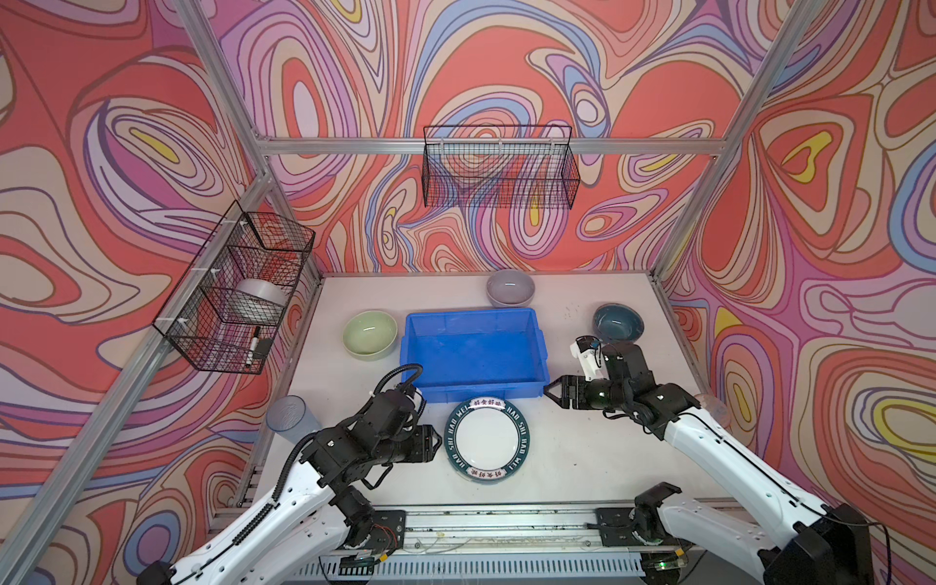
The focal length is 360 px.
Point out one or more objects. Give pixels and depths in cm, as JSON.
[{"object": "grey purple bowl", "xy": [512, 288], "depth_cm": 115.8}, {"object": "dark blue bowl", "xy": [611, 320], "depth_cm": 107.5}, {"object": "green bowl", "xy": [367, 335], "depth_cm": 105.3}]
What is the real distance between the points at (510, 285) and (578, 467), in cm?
56.5
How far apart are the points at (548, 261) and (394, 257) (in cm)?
53.4
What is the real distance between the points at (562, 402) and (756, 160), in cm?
75.4
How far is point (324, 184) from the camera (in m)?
1.02
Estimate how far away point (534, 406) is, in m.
0.94
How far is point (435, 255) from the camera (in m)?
1.23
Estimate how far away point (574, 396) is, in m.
0.70
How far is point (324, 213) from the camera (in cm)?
109.2
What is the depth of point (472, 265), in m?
1.26
